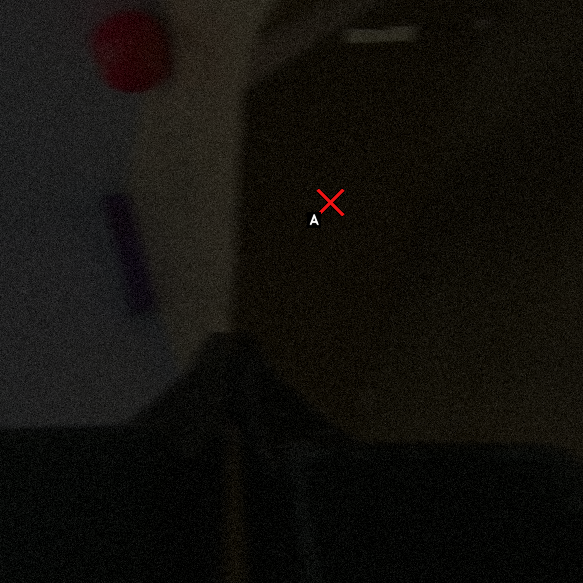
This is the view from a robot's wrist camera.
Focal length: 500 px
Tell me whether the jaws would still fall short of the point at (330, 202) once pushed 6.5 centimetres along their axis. No.
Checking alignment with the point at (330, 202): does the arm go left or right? Right.
